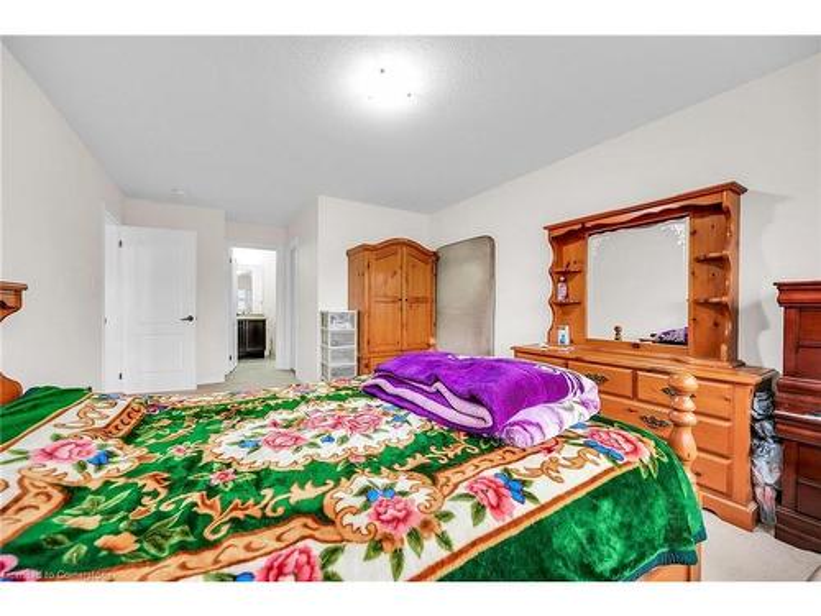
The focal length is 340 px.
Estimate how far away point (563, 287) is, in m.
2.881
